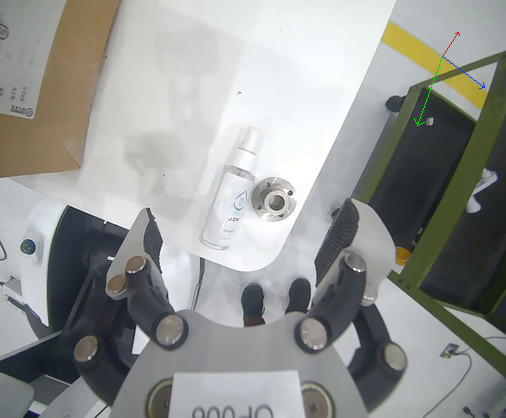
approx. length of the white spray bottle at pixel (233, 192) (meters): 0.156
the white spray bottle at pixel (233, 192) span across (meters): 0.041
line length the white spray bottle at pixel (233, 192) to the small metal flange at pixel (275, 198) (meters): 0.052
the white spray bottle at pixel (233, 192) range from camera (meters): 0.212
